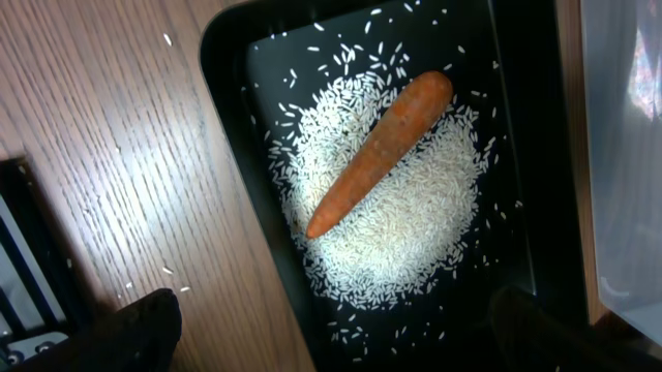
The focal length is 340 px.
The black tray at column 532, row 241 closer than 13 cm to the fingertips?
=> Nope
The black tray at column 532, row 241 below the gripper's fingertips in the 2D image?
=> Nope.
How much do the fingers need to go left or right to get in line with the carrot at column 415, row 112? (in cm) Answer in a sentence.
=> Measured left/right from the fingertips, the carrot at column 415, row 112 sits 4.8 cm right.
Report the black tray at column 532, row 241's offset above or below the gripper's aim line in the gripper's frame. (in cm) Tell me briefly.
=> Go 7.5 cm down.
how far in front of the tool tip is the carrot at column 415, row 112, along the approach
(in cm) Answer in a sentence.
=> Ignoring sideways offset, the carrot at column 415, row 112 is ahead of the fingertips along the gripper's axis by 12.3 cm.
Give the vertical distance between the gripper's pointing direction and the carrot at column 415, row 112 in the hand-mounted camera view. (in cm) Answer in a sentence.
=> The up/down offset of the carrot at column 415, row 112 from the tool axis, in the gripper's own frame, is 2.5 cm up.
